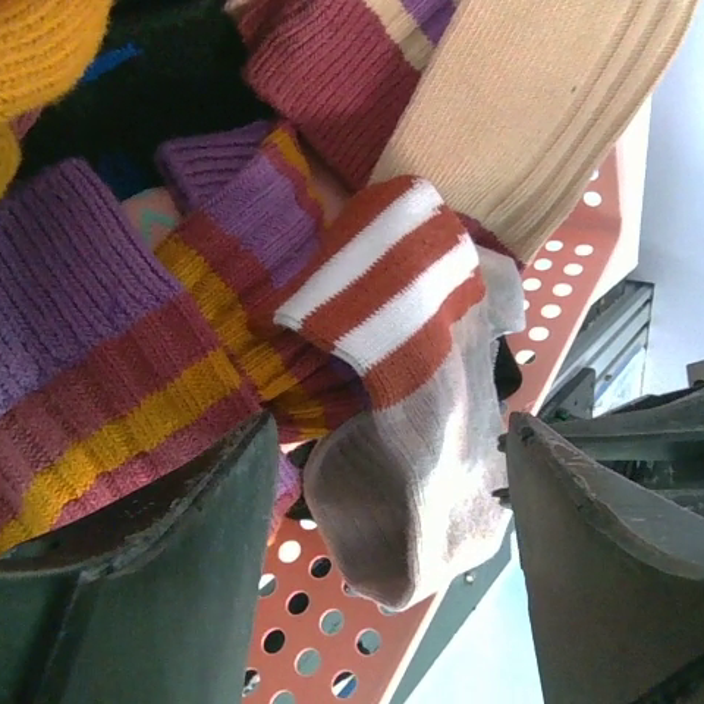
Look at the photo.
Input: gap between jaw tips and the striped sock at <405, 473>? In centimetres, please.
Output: 1.5
